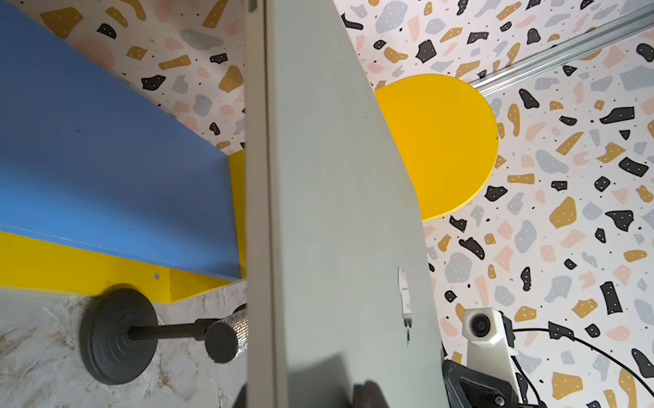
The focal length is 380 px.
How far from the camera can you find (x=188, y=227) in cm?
47.5

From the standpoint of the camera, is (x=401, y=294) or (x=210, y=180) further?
(x=210, y=180)

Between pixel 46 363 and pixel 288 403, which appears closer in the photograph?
pixel 288 403

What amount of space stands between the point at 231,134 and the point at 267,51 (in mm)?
720

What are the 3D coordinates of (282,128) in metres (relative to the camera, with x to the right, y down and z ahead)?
(-0.009, -0.014, 0.077)

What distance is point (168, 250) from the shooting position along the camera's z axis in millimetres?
435

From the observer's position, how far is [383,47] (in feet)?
2.19

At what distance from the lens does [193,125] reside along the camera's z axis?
71.2 cm

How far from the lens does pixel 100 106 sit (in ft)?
1.28

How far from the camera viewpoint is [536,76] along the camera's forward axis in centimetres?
80.5

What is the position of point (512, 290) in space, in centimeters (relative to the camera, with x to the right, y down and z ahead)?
(35.1, 15.4, 75.7)

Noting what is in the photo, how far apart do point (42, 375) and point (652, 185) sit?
955mm

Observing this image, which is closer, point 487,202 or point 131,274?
point 131,274

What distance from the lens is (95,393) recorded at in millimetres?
460

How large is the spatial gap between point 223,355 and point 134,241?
0.467ft

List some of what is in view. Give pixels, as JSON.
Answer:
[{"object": "laptop", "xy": [340, 185]}]

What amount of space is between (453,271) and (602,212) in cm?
28.3

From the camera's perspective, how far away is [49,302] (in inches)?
17.22
